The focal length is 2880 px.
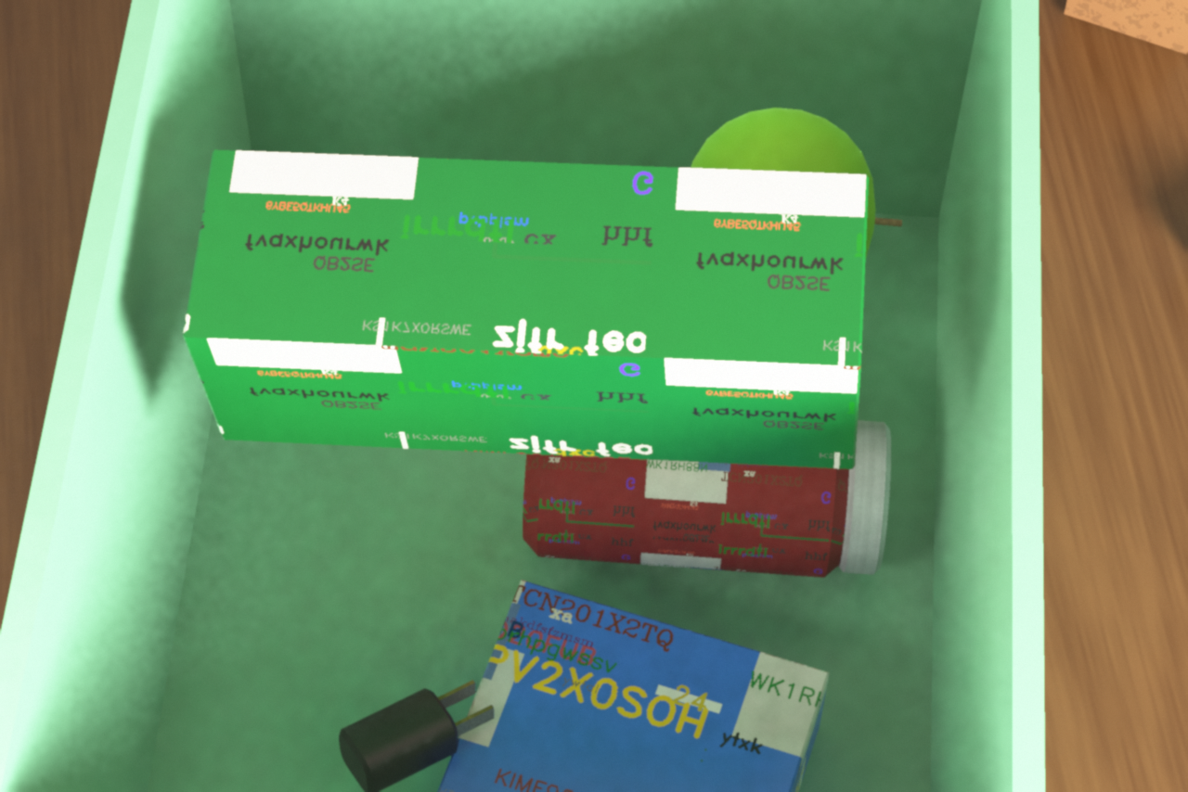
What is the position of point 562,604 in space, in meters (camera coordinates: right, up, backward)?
(-0.011, -0.075, -1.029)

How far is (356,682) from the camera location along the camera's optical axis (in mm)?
1062

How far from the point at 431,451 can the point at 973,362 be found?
0.752 feet

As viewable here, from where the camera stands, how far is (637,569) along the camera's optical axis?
3.572ft

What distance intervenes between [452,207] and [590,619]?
18.4cm

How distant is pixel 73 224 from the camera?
1173mm

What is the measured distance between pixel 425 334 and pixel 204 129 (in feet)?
0.670

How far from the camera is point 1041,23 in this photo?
1236 millimetres

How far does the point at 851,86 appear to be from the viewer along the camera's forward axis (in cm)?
110.9

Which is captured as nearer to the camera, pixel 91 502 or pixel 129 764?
pixel 91 502

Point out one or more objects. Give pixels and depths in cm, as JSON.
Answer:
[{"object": "box", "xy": [532, 307], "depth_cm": 89.6}]

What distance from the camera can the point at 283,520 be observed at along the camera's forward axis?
1098mm

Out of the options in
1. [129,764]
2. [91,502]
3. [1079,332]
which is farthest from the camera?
[1079,332]

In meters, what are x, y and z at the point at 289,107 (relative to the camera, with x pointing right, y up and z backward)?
(-0.122, 0.115, -1.147)

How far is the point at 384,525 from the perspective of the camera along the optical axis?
1.097m

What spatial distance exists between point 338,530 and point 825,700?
196 millimetres

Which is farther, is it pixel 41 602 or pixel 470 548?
pixel 470 548

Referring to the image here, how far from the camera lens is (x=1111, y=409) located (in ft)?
3.717
